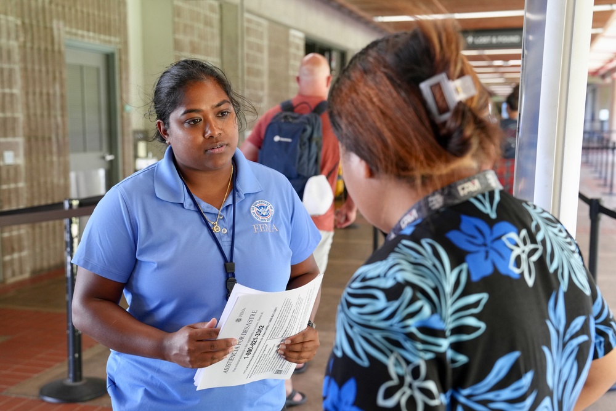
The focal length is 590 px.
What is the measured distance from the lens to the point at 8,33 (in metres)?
5.46

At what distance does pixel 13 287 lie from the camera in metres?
5.66

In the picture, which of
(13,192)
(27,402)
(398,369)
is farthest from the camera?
(13,192)

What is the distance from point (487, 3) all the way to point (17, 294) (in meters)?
8.75

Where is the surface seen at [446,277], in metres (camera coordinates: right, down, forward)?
(0.19, 0.10, 0.83)

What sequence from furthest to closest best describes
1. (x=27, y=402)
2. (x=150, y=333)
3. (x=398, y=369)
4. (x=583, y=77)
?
(x=27, y=402) > (x=583, y=77) > (x=150, y=333) > (x=398, y=369)

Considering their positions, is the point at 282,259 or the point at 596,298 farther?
the point at 282,259

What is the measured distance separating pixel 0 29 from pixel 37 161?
1292 mm

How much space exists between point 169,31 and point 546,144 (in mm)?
5821

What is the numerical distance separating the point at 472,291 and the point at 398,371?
157mm

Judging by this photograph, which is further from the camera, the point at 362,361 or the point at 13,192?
the point at 13,192

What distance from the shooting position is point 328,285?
19.5 feet

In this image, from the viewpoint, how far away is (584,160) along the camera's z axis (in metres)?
25.5

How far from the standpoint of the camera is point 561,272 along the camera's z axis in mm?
943

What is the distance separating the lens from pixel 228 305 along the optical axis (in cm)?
136

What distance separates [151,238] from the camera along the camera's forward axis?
153 centimetres

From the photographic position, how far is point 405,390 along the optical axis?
790 millimetres

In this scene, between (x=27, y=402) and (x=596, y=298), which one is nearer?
(x=596, y=298)

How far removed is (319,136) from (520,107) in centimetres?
142

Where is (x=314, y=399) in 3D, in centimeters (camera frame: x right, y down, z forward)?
(4, 114, 349)

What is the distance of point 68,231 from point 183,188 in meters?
2.11

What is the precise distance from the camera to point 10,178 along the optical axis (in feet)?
18.5

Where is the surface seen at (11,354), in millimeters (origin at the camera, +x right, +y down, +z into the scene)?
(-2067, 1036, 4145)
